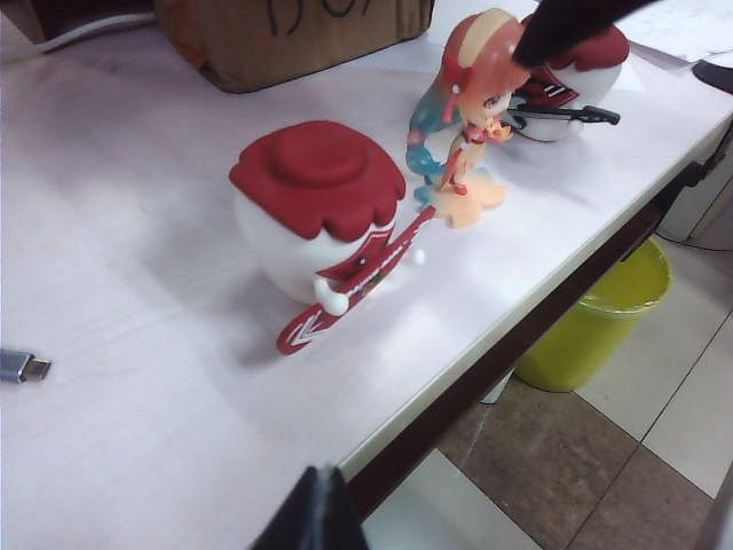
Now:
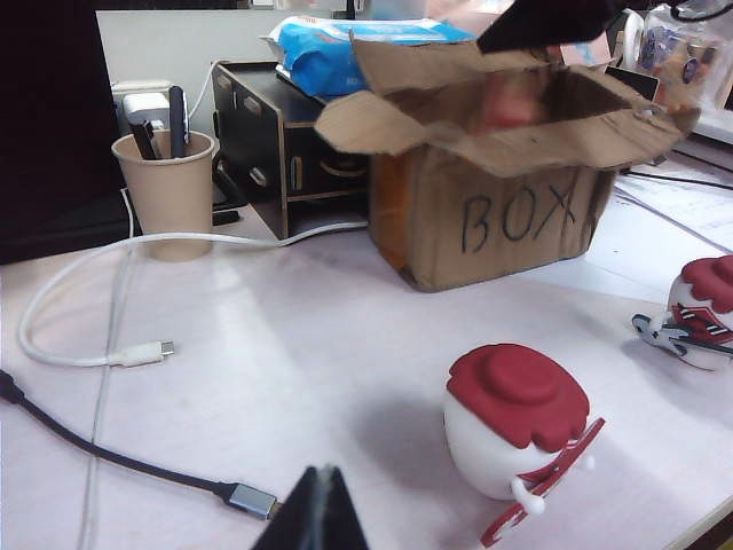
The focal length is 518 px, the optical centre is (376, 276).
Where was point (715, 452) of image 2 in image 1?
[549, 221]
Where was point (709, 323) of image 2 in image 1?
[546, 83]
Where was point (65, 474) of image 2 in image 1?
out of view
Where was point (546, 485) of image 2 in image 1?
[355, 281]
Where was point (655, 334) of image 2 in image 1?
hidden
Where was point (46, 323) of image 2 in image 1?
out of view
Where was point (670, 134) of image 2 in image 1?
out of view
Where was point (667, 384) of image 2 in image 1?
[505, 161]
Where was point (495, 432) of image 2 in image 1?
[285, 226]
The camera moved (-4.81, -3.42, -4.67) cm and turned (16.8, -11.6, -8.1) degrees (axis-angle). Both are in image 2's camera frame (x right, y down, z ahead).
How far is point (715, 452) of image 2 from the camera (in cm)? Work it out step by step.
Match in image 1: (549, 221)
Lens distortion: small
With the camera's turn undone = (549, 221) rotated by (-16.8, 11.6, 8.1) degrees = (677, 413)
Disparity in y = 413 - 452 = -39 px
Pixels from centre = 413 - 276 = 137 px
Depth = (focal length * move down - pixels from centre * move ahead) / disparity = (518 * (-3.42) - 137 * (-4.67)) / (-39) = (-1771.56 - (-639.79)) / (-39) = -1131.77 / (-39) = 29.0 cm
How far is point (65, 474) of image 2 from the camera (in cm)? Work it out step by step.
Match in image 1: out of view, so can't triangulate
Depth by eye ~ 26.5 cm
